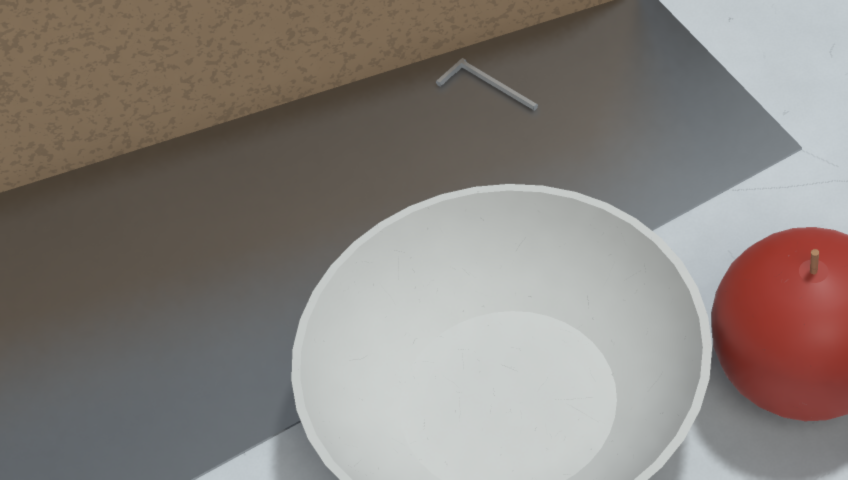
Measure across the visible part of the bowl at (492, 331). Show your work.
Real size ≈ 13.9 cm
Opposite edges: (297, 331), (709, 331)
Apparent size = 709 - 297 = 412 px
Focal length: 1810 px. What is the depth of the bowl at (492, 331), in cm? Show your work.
Depth = focal length * real size / apparent size = 1810 * 13.9 / 412 = 61.1 cm
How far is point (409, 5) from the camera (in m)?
0.712
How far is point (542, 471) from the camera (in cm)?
61.1
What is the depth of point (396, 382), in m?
0.638
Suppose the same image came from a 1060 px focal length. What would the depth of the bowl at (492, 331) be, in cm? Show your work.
Depth = focal length * real size / apparent size = 1060 * 13.9 / 412 = 35.8 cm
